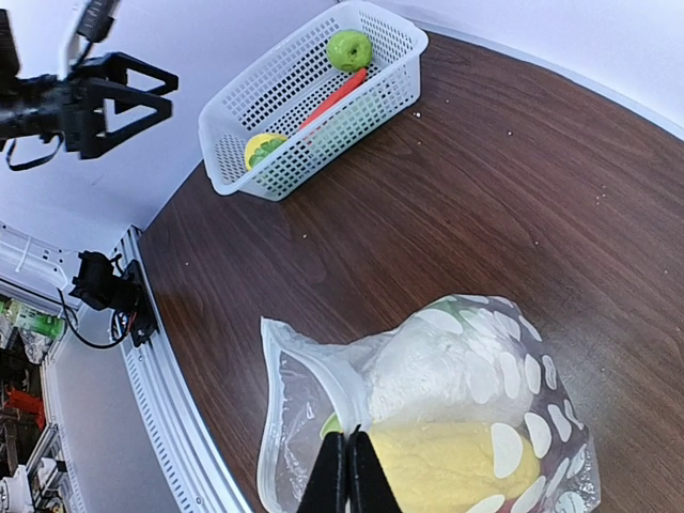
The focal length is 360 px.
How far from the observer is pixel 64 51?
0.675 feet

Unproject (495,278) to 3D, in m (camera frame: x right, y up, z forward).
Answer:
(0.154, -0.025, 0.357)

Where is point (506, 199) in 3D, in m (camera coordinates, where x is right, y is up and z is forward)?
(0.181, 0.063, 0.384)

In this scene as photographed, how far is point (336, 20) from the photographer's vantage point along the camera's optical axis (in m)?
0.55

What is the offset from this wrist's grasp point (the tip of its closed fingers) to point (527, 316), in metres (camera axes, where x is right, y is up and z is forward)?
(0.178, -0.008, 0.235)

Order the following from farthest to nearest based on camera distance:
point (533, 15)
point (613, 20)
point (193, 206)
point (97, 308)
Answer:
1. point (193, 206)
2. point (97, 308)
3. point (533, 15)
4. point (613, 20)

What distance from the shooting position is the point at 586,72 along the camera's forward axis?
387 mm

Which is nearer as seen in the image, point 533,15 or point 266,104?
point 533,15

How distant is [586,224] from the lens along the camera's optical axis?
0.33 metres

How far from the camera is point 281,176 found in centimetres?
48.9

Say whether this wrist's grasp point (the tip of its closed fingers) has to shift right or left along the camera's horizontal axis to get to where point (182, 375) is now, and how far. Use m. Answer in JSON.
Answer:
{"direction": "left", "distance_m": 0.256}

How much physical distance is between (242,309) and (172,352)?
0.16 m

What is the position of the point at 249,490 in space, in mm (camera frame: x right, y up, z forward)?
(-123, -297, 380)

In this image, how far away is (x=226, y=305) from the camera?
1.677 ft

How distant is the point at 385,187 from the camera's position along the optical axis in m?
0.47

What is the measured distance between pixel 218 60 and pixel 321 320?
1.921 ft

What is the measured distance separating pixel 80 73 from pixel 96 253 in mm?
406

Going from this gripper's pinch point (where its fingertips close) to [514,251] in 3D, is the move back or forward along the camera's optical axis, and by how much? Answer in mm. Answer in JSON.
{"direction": "forward", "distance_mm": 265}

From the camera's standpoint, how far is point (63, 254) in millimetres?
489

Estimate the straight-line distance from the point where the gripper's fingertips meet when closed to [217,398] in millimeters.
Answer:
431

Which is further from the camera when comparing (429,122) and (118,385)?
(118,385)

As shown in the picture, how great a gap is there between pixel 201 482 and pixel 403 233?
43.9 cm

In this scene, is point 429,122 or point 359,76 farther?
point 359,76

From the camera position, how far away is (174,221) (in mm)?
665

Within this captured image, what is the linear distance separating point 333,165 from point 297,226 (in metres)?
0.10

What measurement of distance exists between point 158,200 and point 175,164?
9.9cm

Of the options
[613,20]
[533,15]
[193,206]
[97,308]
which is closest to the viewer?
[613,20]
